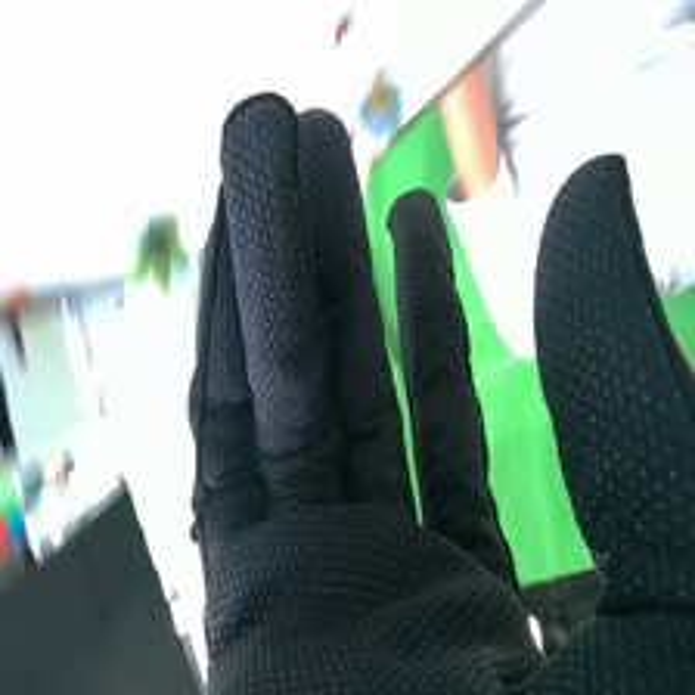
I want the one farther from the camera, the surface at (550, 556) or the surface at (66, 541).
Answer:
the surface at (550, 556)
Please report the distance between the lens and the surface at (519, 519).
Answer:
~1.42m
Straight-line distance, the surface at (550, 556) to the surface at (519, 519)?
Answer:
~0.13m
